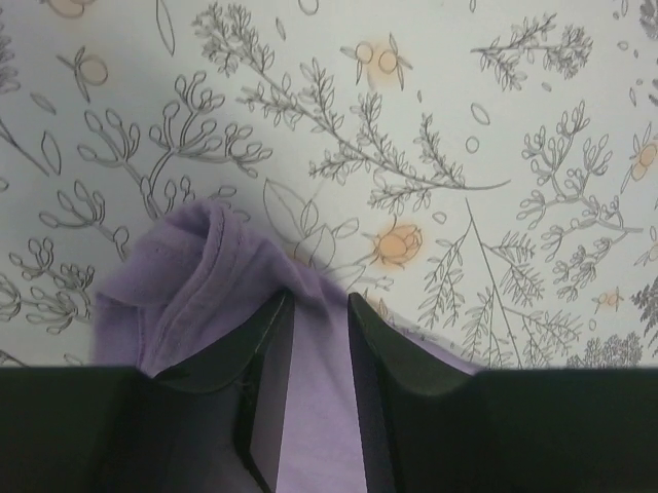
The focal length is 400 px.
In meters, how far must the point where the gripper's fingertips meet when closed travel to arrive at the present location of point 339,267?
0.016

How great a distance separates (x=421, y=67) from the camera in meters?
0.137

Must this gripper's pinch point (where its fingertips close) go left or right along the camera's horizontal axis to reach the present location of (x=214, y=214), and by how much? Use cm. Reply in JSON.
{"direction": "left", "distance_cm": 3.3}

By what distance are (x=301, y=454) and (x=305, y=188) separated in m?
0.128

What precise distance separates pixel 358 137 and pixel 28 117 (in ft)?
0.319

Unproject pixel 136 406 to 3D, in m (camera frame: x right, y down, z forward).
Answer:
(-0.016, 0.014, 0.035)

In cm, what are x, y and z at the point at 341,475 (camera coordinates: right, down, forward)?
(1.0, 11.3, 20.0)

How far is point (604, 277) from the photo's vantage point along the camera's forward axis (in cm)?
21.1

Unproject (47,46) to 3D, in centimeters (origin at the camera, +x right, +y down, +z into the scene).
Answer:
(-7.1, -5.3, 10.3)

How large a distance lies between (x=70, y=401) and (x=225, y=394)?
0.98 inches

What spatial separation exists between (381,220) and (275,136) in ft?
0.170

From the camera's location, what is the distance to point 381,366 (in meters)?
0.079

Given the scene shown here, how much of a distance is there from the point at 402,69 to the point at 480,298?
4.27 inches

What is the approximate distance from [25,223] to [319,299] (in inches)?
3.85

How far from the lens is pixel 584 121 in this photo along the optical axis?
0.169 meters

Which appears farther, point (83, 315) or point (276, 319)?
point (83, 315)

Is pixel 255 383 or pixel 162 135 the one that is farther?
pixel 162 135

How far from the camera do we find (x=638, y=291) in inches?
8.90

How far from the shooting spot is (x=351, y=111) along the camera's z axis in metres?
0.135

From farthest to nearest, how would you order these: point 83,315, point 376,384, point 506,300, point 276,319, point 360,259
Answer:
point 506,300, point 360,259, point 83,315, point 276,319, point 376,384

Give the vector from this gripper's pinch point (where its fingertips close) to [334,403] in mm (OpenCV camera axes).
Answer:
(8, 52, 34)

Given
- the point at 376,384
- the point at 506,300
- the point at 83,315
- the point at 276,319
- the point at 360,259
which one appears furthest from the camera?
the point at 506,300

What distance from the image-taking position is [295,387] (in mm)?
174

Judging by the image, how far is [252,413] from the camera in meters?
0.071

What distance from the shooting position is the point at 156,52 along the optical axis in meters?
0.111

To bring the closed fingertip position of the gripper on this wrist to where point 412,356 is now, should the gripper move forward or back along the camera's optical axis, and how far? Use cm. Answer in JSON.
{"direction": "back", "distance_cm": 6.4}

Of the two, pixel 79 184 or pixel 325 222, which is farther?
pixel 325 222
